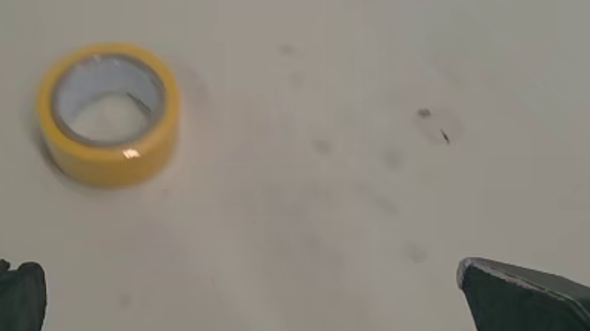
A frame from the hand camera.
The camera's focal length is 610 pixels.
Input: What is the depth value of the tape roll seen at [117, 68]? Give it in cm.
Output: About 21.1 centimeters from the camera.
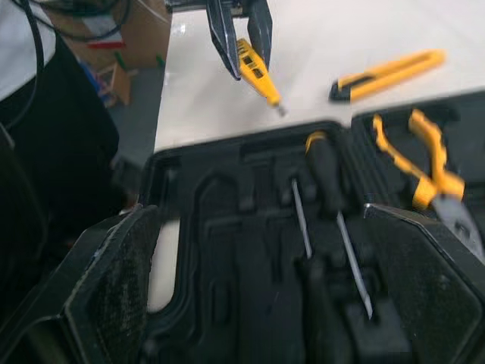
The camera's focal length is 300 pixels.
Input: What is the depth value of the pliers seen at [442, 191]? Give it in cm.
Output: About 21.0 centimeters from the camera.
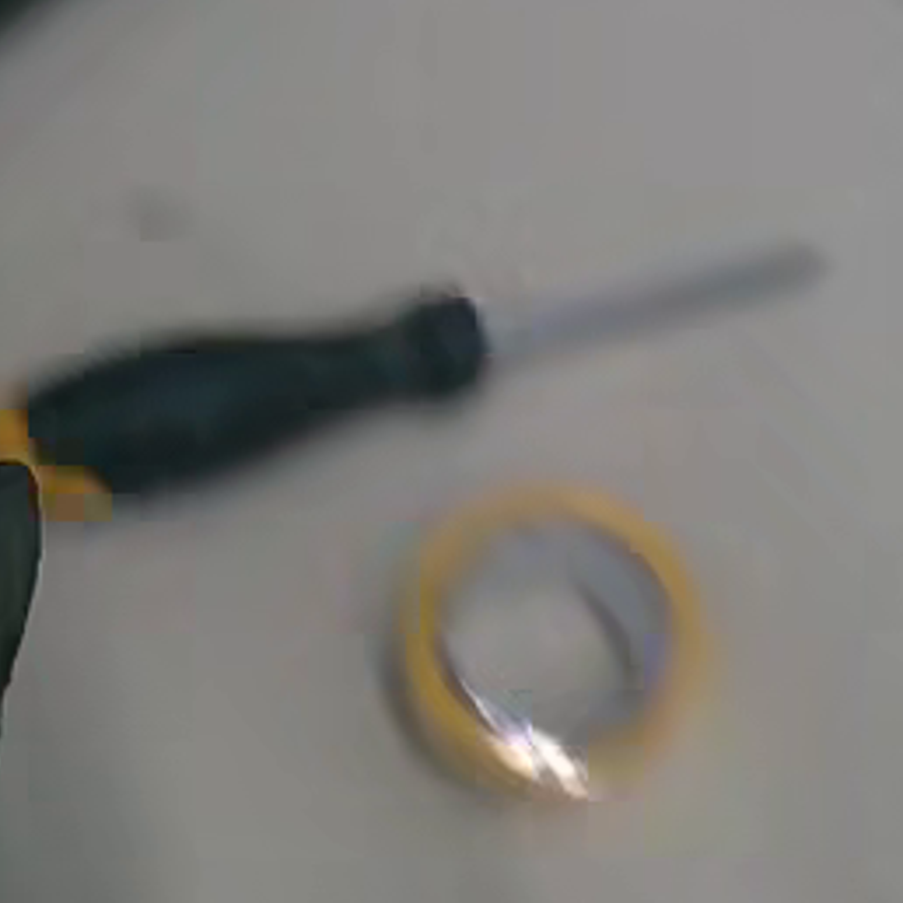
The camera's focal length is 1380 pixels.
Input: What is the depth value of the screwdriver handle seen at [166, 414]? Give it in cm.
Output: About 21.7 centimeters from the camera.
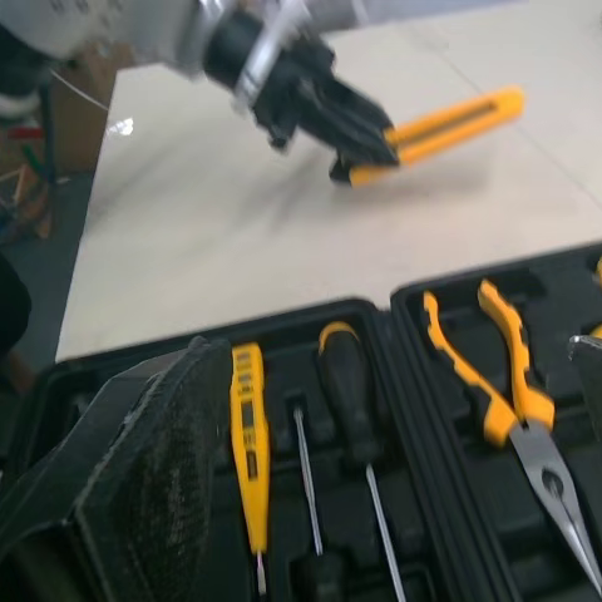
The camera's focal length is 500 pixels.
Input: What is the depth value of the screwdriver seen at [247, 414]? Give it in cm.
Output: About 24.3 centimeters from the camera.
